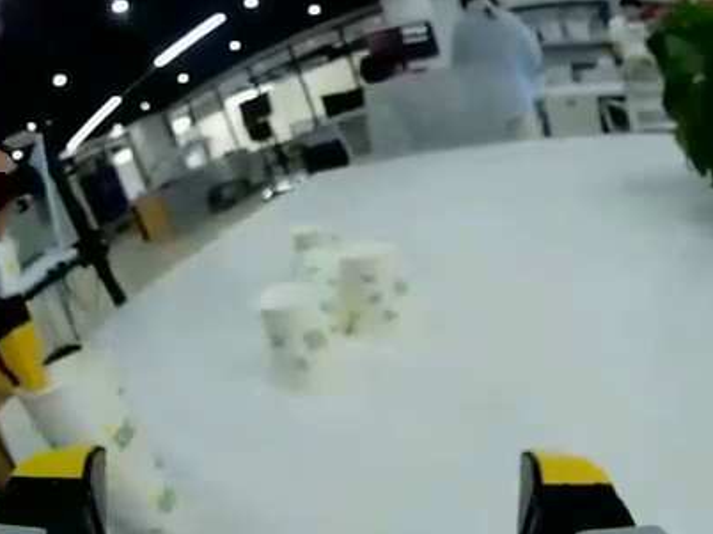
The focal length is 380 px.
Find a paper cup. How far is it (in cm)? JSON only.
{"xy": [373, 282], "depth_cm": 32.0}
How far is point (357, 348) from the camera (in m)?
0.344
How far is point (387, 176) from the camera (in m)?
0.938
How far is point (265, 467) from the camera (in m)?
0.250
